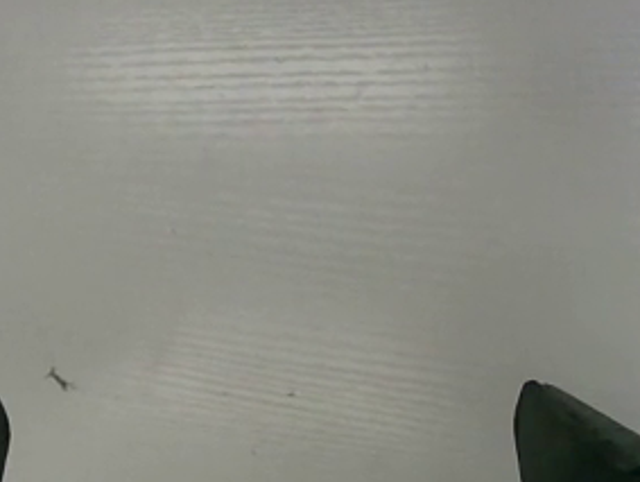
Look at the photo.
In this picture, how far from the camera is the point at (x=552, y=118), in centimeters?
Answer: The point at (x=552, y=118) sits about 33 cm away.
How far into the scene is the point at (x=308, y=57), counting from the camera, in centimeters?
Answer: Somewhere near 36 cm.
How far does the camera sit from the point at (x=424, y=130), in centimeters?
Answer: Somewhere near 35 cm.
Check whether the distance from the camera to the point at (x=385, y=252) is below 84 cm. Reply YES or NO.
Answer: YES
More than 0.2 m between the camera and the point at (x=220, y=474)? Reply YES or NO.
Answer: YES
